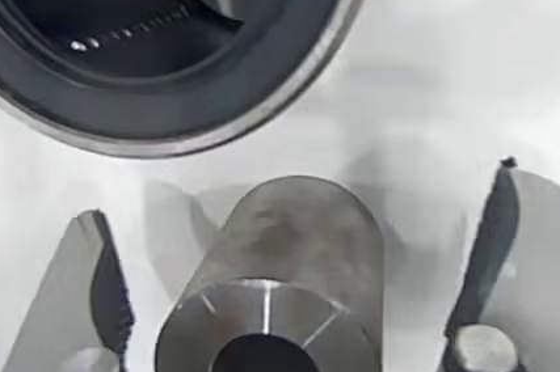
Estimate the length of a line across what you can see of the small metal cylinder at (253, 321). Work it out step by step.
Real span ≈ 3.4 cm
Edges: (167, 320), (381, 324)
Span in the image = √((381 - 167)² + (324 - 320)²) = 214 px
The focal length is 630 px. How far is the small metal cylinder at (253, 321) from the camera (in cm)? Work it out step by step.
Depth = focal length × real span / span in the image = 630 × 3.4 / 214 = 10.0 cm
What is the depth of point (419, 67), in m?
0.13
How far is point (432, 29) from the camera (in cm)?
12.5
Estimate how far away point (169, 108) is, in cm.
6.8
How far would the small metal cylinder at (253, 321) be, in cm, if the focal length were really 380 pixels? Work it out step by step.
Depth = focal length × real span / span in the image = 380 × 3.4 / 214 = 6.0 cm
